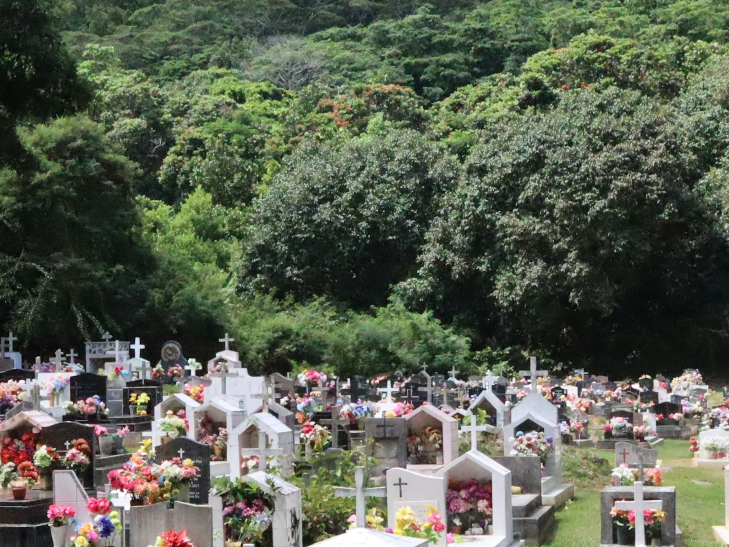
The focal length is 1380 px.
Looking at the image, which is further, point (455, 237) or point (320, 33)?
point (320, 33)

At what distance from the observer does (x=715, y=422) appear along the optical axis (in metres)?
22.6

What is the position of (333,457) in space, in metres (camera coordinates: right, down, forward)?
(-0.40, 2.42, 18.02)

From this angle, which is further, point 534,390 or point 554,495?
point 534,390

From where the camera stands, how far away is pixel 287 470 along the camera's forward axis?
15.7 meters

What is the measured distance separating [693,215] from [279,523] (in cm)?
2475

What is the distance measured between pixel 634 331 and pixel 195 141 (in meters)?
15.7

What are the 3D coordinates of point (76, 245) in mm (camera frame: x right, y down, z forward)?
(-6870, -671, 32934)

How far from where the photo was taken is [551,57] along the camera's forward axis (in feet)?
134

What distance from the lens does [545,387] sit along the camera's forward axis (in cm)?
2601

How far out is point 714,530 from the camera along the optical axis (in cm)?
1404

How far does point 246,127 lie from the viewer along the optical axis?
43.7 meters

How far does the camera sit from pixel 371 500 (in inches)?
518

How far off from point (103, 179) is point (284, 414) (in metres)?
15.0

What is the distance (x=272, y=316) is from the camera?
33.4m

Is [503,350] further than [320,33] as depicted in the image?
No

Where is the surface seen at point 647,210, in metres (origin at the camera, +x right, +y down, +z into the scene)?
(6.75, -1.50, 33.05)

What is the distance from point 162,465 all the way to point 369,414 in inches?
358

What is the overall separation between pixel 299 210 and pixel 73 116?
6.56m

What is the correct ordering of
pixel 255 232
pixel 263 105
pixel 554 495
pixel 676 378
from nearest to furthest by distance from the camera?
pixel 554 495 → pixel 676 378 → pixel 255 232 → pixel 263 105

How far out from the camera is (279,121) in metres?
44.9

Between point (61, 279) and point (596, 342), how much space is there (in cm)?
1363

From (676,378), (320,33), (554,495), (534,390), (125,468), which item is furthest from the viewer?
(320,33)
